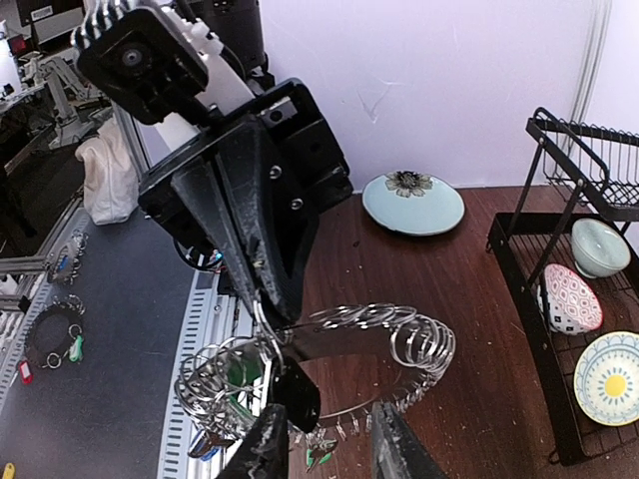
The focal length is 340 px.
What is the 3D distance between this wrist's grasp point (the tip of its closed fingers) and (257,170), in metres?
0.09

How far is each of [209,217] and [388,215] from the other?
522 millimetres

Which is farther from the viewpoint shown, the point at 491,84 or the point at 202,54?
the point at 491,84

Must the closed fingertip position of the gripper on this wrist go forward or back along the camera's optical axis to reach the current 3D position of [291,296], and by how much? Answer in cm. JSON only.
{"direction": "forward", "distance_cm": 2.3}

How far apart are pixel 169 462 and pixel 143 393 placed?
0.11 m

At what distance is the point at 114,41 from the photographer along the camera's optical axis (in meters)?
0.09

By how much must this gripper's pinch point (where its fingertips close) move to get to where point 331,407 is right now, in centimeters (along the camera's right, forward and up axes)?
(0.8, 28.6, -15.4)

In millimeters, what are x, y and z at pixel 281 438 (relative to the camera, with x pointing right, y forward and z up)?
(-11, 79, -54)

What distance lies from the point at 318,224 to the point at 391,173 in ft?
1.85

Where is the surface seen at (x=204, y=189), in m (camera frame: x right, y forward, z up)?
(-0.048, 0.131, 0.019)

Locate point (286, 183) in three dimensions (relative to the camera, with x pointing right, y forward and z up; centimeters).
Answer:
(-1.7, 14.9, 2.4)

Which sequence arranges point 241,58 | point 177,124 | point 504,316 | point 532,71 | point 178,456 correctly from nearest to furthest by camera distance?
point 177,124, point 241,58, point 178,456, point 504,316, point 532,71

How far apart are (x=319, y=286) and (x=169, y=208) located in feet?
1.25

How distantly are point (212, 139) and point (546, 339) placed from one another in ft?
1.40

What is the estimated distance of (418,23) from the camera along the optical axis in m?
0.53

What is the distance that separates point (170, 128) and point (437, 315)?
0.43 m

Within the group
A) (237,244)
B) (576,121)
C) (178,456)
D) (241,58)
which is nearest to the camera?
(237,244)

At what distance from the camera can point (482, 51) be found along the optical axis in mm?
556

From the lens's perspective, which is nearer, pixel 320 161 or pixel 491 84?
pixel 320 161

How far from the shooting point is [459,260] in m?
0.54

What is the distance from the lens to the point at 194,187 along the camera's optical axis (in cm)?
13.3

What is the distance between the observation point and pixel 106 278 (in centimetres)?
53.7

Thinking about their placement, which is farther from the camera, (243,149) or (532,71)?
(532,71)

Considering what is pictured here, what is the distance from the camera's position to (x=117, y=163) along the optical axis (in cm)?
60.7

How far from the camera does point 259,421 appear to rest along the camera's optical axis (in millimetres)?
79

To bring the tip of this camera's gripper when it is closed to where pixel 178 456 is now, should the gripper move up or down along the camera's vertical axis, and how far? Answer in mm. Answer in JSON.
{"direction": "down", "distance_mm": 212}

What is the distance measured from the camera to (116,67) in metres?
0.09
